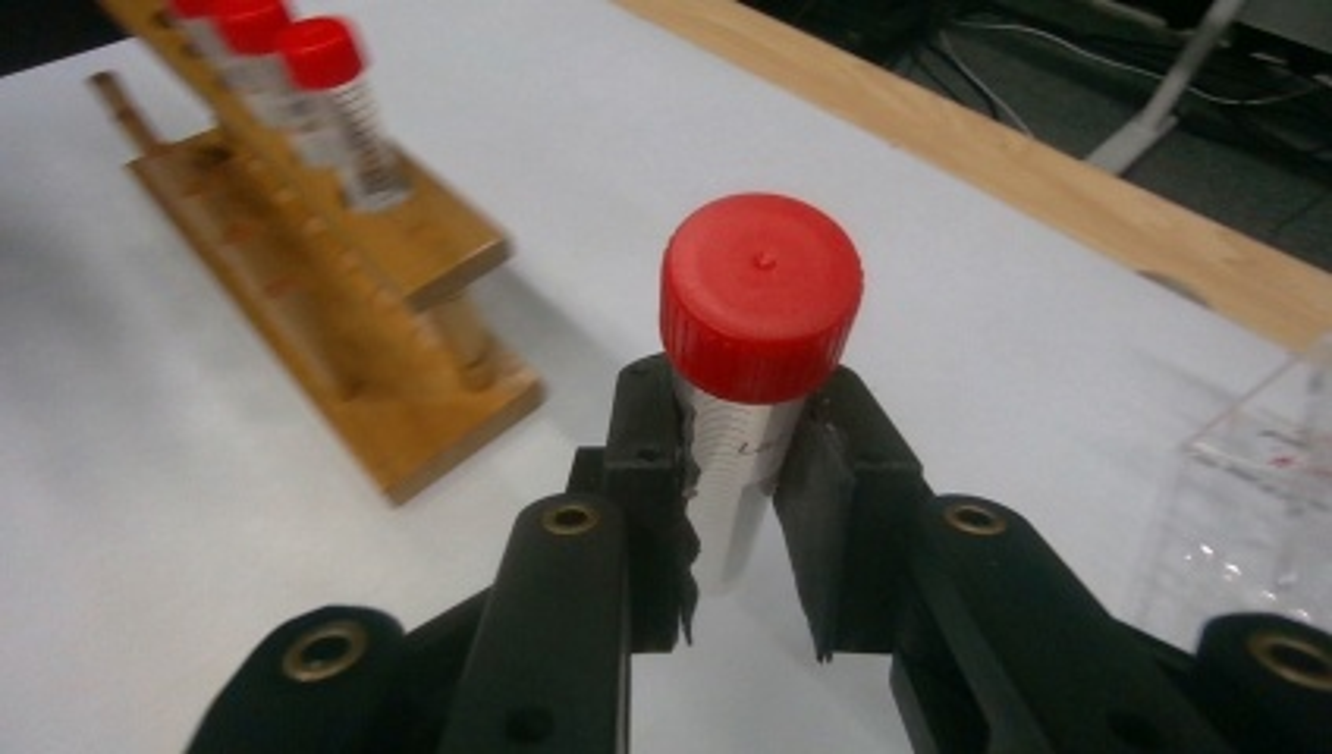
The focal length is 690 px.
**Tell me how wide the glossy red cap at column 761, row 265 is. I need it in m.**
0.019 metres

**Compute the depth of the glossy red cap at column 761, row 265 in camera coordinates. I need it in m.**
0.068 metres

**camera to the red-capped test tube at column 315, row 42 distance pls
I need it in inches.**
6.9 inches

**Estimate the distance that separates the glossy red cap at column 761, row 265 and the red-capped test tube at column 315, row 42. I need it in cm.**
16.5 centimetres

